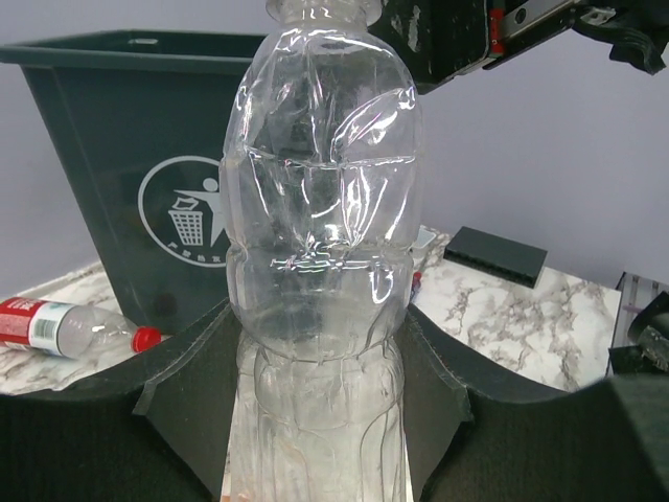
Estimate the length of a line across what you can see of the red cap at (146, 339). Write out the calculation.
Physical span ≈ 3.1 cm
Opposite edges: (133, 339), (161, 339)
Span in pixels = 161 − 133 = 28 px
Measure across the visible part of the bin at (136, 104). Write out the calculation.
Physical span ≈ 36.9 cm
Opposite edges: (119, 304), (131, 31)
Span in pixels = √((131 − 119)² + (304 − 31)²) = 273 px
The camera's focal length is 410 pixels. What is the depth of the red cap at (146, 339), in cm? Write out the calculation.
Distance from the camera = focal length × physical span ÷ span in pixels = 410 × 3.1 ÷ 28 = 45.4 cm
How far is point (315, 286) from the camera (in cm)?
11.3
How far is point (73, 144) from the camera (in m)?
0.39
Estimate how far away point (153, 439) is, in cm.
7.4
